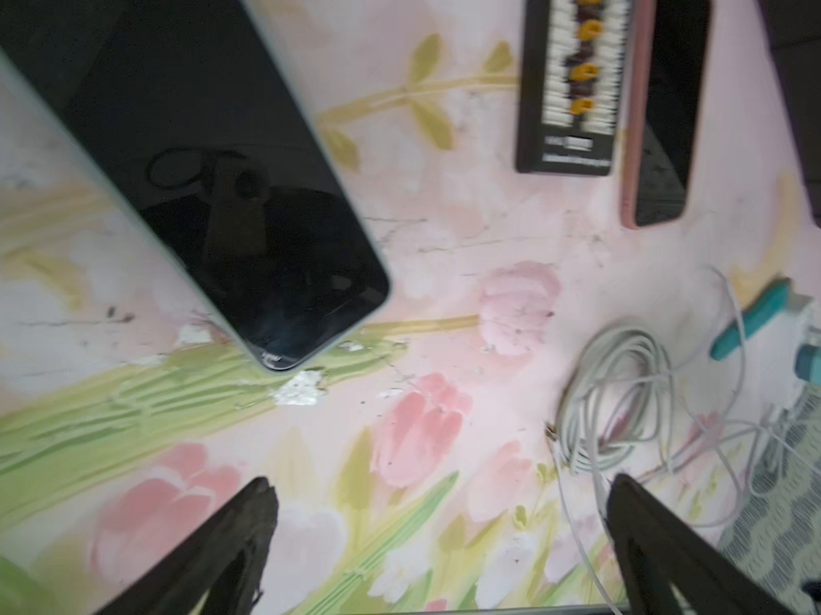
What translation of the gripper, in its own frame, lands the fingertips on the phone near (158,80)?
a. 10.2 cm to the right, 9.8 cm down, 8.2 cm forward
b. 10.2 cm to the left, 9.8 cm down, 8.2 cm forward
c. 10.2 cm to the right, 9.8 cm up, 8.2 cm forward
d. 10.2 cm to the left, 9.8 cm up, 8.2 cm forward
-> d
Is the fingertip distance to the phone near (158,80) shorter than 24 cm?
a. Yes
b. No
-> a
